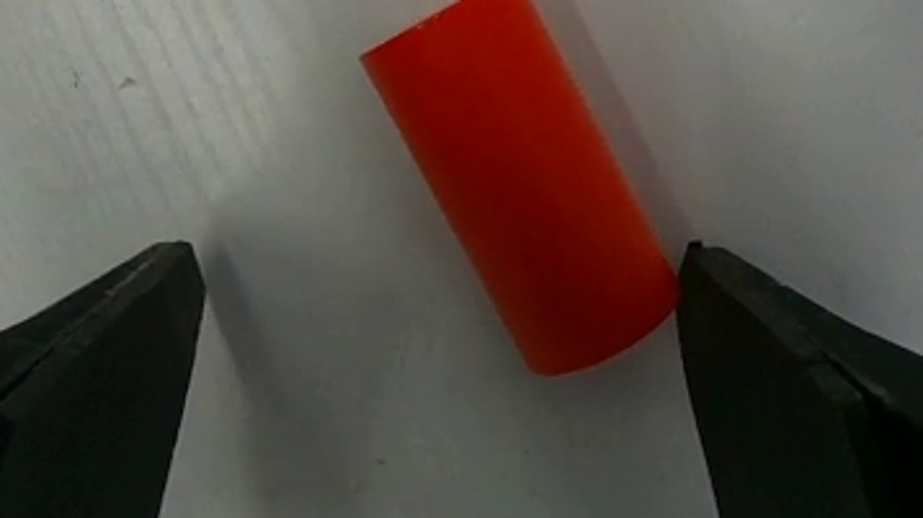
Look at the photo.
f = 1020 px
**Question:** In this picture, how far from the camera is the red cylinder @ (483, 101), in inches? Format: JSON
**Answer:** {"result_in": 4.9}

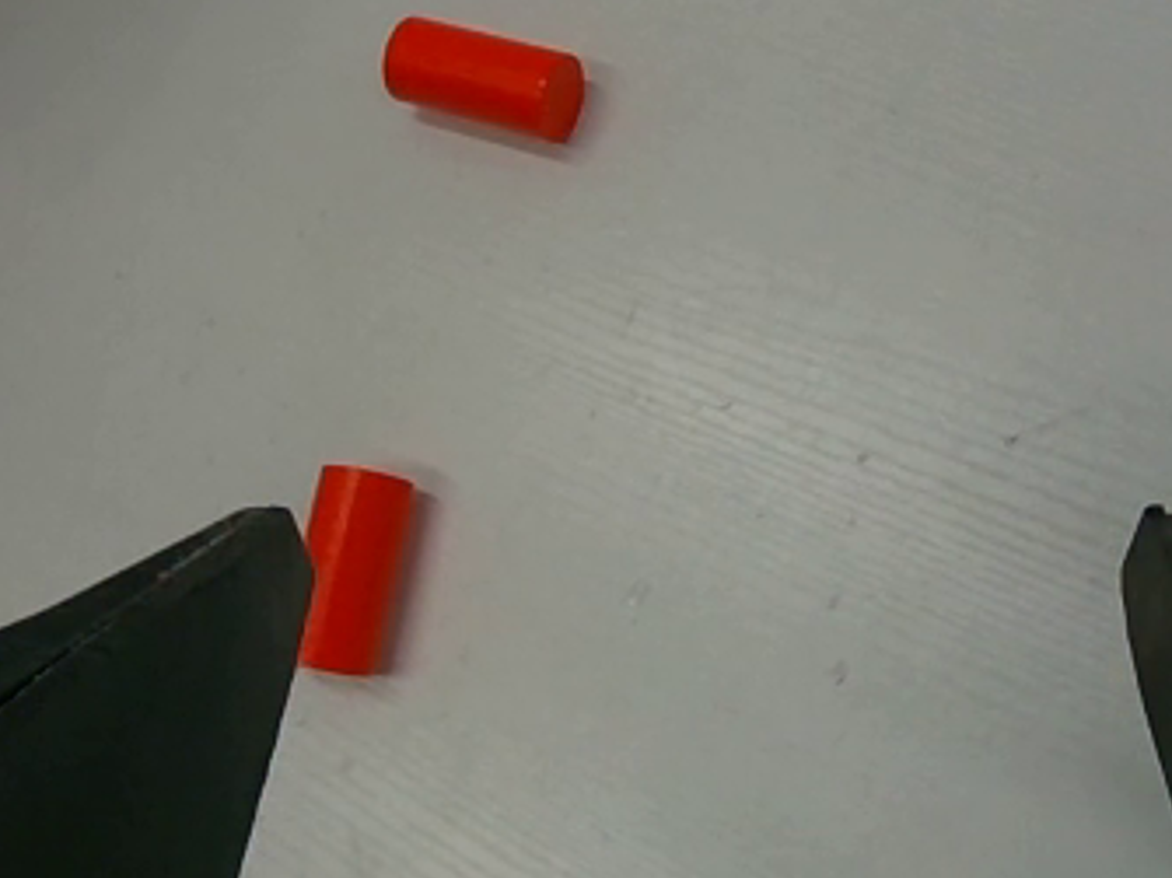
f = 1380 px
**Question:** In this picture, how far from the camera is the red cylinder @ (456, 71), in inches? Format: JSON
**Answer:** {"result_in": 14.2}

